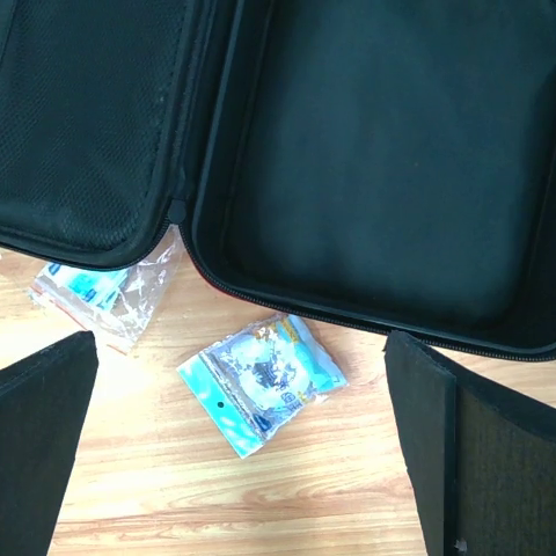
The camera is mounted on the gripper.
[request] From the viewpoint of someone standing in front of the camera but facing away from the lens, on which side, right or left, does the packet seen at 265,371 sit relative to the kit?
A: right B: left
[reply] B: left
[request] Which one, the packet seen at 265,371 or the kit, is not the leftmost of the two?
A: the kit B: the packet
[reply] A: the kit
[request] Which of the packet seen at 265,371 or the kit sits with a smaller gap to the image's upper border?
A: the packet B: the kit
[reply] B: the kit
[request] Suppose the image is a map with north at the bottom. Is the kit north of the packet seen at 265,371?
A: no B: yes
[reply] A: no
